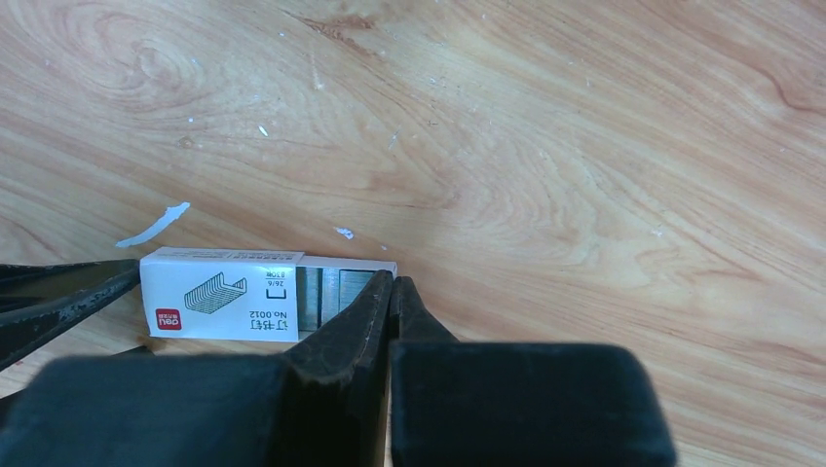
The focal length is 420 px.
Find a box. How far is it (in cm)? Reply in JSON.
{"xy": [222, 294], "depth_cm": 14.5}
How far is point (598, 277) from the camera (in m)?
0.167
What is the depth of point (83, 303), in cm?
12.6
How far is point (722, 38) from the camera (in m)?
0.142
